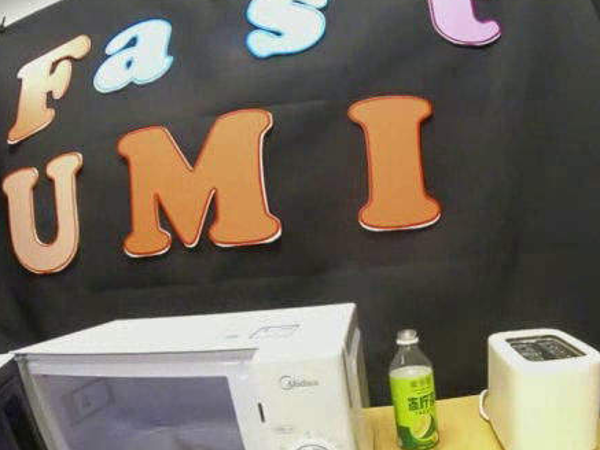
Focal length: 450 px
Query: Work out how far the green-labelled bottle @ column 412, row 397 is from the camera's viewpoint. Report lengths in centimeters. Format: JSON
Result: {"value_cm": 53.5}
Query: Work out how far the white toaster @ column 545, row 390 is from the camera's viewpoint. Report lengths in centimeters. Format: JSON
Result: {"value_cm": 42.9}
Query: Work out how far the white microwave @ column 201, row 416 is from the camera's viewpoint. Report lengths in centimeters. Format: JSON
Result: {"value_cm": 65.5}
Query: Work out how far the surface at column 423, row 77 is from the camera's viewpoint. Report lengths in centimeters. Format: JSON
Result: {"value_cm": 92.4}
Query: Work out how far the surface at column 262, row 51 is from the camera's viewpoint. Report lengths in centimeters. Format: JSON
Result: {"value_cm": 97.9}
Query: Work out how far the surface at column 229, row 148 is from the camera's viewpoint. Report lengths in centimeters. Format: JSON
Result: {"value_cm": 95.2}
